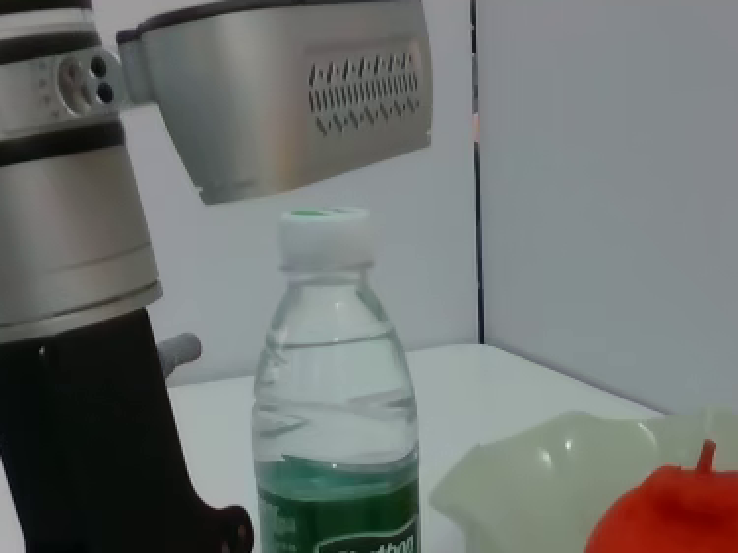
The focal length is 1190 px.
Q1. How far into the scene is the surface at (496, 410), counting from the camera, in millimeters? Tell me briefly.
A1. Roughly 776 mm.

Q2. Depth reading at the surface at (443, 67), in millimeters? Answer in a sentence.
A2. I'd estimate 908 mm.

Q3. So how far away from us is the surface at (221, 349) in this picture, in millimeters? Answer in a sentence.
A3. The camera is 885 mm from the surface at (221, 349).

Q4. Which of the two, the surface at (658, 315) or the surface at (412, 453), is further from the camera? Answer in a sentence.
A4. The surface at (658, 315), it's more distant.

Q5. please estimate depth for the surface at (197, 424)
I need it in millimeters. Answer in a sentence.
A5. It's roughly 776 mm from the lens.

